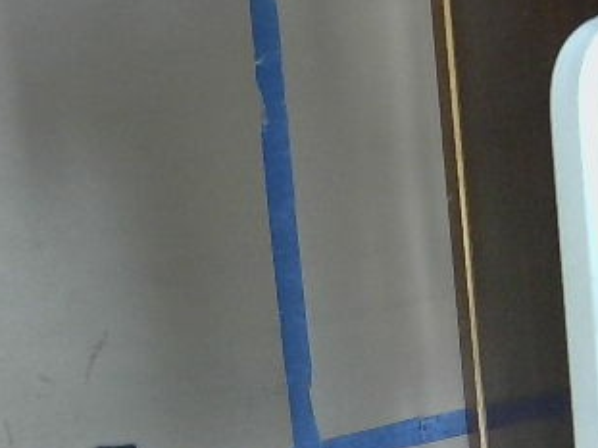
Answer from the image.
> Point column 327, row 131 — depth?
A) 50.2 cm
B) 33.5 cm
B) 33.5 cm
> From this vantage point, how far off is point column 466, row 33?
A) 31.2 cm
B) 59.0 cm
A) 31.2 cm
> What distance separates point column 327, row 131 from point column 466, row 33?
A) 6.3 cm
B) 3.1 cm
A) 6.3 cm
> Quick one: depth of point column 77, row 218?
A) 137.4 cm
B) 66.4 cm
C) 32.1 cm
C) 32.1 cm
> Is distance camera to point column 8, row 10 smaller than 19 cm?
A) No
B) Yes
A) No
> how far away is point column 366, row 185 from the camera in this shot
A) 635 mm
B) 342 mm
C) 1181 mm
B) 342 mm
